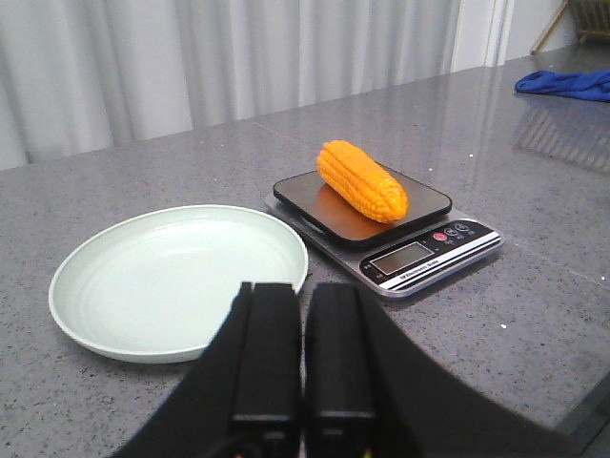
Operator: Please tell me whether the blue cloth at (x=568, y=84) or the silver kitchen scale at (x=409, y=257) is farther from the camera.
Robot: the blue cloth
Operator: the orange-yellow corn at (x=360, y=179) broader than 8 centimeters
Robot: no
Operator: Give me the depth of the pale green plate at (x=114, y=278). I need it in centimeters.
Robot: about 39.9 centimeters
